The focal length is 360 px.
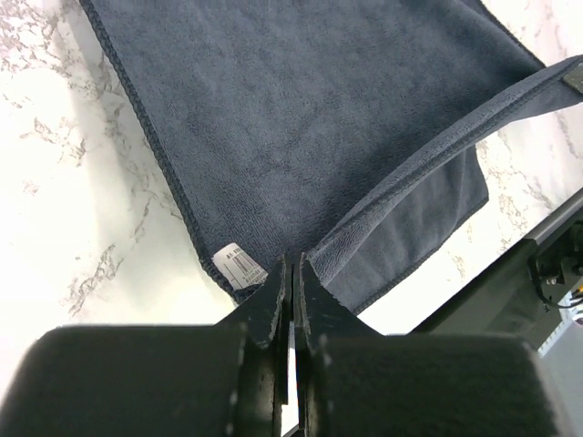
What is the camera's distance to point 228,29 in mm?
218

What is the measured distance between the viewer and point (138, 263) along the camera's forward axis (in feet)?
0.654

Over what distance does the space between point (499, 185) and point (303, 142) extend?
0.250m

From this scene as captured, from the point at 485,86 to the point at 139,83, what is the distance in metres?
0.252

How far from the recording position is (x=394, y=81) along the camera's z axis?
272mm

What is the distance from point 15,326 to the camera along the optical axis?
6.75 inches

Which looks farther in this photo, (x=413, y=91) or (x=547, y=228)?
(x=547, y=228)

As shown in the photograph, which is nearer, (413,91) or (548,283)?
(413,91)

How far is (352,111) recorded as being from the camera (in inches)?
10.02

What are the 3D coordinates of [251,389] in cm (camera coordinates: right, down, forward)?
(-0.5, 2.1, 4.3)

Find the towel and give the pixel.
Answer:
[301, 118]

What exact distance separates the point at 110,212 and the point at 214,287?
0.074 metres

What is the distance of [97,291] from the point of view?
189mm

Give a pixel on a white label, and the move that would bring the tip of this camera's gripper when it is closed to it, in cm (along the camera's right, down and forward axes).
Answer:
(239, 266), offset (-3.1, 0.7, 5.2)

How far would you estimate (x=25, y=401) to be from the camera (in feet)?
0.099

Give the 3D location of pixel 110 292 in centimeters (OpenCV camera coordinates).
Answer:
(-10.1, 3.9, 19.2)

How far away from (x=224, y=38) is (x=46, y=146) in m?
0.117

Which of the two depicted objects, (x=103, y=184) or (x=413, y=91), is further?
(x=413, y=91)

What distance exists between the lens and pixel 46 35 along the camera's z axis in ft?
0.588
